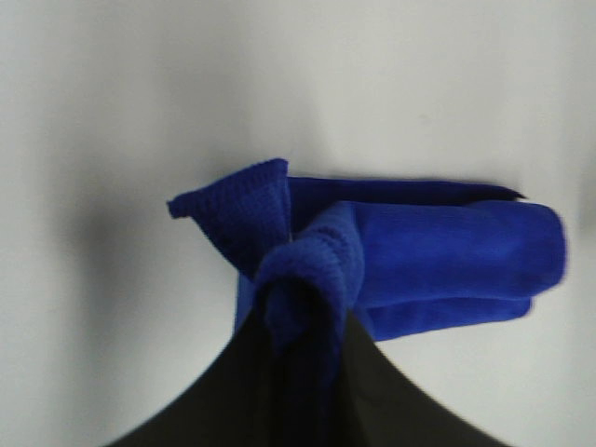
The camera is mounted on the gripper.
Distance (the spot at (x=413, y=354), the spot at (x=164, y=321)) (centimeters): 16
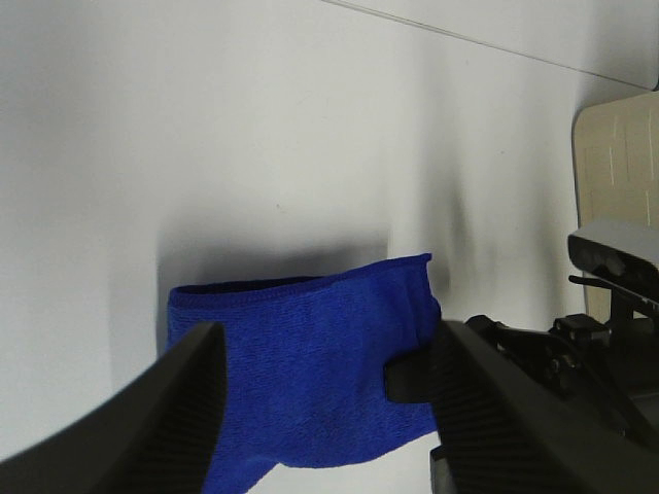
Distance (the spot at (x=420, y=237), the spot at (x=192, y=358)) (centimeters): 29
